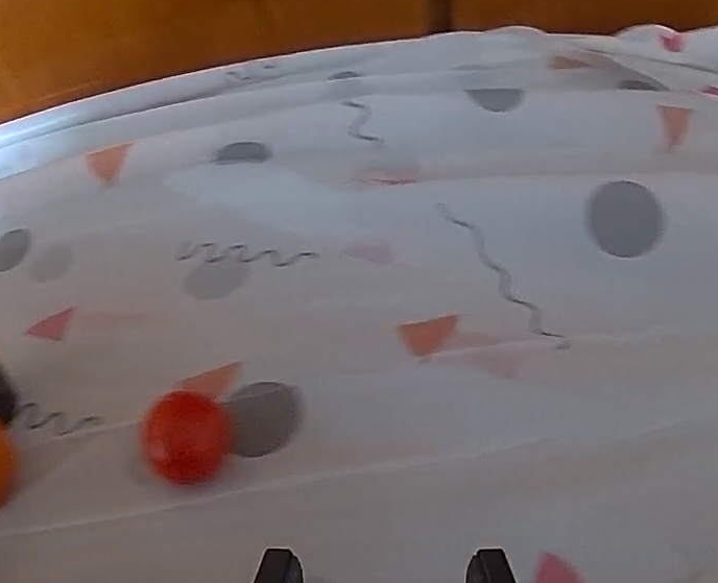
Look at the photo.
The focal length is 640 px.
> I'm trying to figure out how much farther back the point at (x=413, y=52) is than the point at (x=47, y=341). Any idea, in centimeters? Roughly is fine.
Approximately 16 centimeters.
> Range to the point at (x=236, y=415), in centimeters? Roughly is fine.
Close to 22 centimeters.
> Estimate the camera's range to the point at (x=182, y=316). Report lengths in centimeters. Roughly is fine.
I'd say 26 centimeters.
> How far is the point at (x=234, y=442) from where the picture was taken, in centimeters? Roughly is fine.
Roughly 21 centimeters from the viewpoint.
